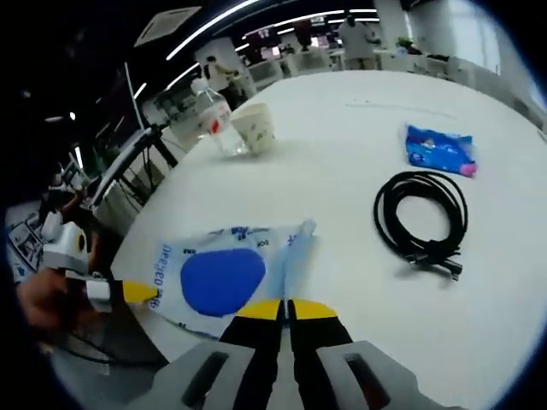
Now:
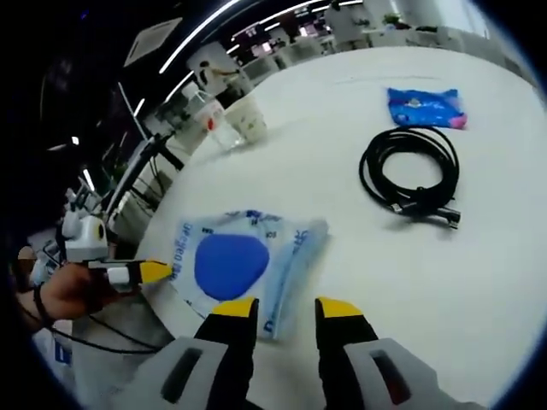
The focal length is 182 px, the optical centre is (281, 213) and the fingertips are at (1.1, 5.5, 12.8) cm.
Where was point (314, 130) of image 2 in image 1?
[326, 154]
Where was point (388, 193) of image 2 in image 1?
[401, 240]
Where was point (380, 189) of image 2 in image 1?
[394, 234]
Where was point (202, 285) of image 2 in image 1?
[193, 304]
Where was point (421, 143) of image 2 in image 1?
[435, 191]
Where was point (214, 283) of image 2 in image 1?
[206, 300]
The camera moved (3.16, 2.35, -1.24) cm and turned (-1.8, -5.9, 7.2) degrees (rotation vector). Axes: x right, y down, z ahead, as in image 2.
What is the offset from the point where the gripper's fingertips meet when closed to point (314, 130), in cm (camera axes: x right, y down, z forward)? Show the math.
In image 1: (326, 154)
Lens distortion: small
Without the rotation = (326, 154) rotated by (1.8, 5.9, -7.2) degrees = (339, 139)
Disparity in x = 339 - 314 = 25 px
Pixels from centre = 339 - 281 = 58 px
Depth = (focal length · move right - pixels from centre · move ahead) / disparity = (182 · 3.16 - 58 · (-1.24)) / 25 = (575.12 - (-71.92)) / 25 = 647.04 / 25 = 25.9 cm
Right of the camera ≈ 5.1 cm
Down from the camera ≈ -13.0 cm
Offset = (right, down, depth) - fingertips = (5.1, -13.0, 25.9) - (1.1, 5.5, 12.8) = (4.0, -18.5, 13.1) cm
Between the fingers? no
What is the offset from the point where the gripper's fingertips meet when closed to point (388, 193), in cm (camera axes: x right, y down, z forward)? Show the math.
In image 1: (401, 240)
Lens distortion: too large to triangulate
Estimated depth ≈ 13.9 cm
Right of the camera ≈ 9.4 cm
Down from the camera ≈ -1.7 cm
Offset = (right, down, depth) - fingertips = (9.4, -1.7, 13.9) - (1.1, 5.5, 12.8) = (8.3, -7.2, 1.1) cm
Between the fingers? no
